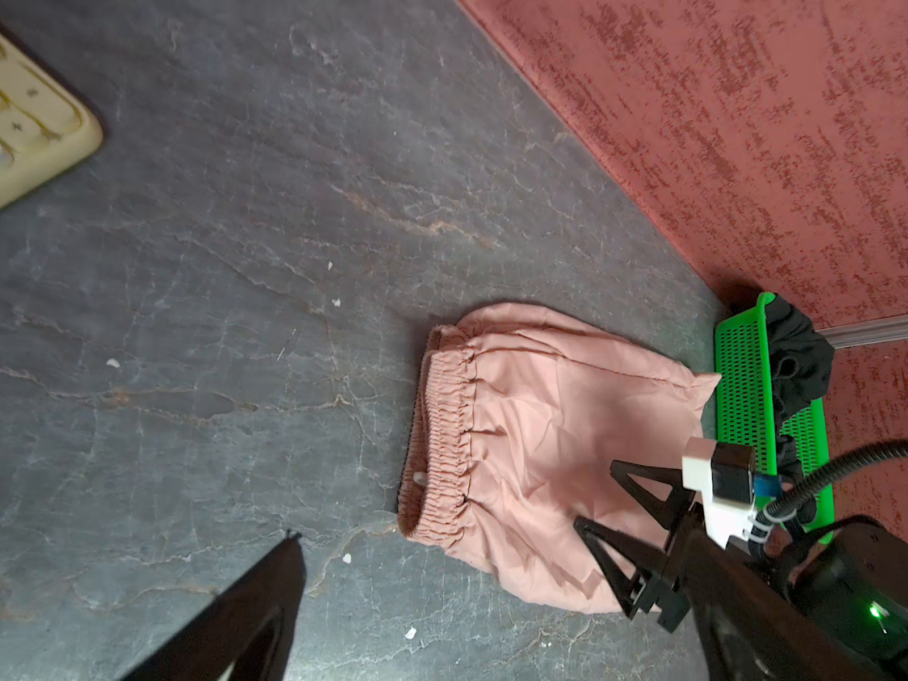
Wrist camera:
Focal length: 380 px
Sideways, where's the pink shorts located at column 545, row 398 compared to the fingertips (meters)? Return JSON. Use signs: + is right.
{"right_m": 0.055}
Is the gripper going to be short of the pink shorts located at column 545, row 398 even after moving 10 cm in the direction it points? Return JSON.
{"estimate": true}
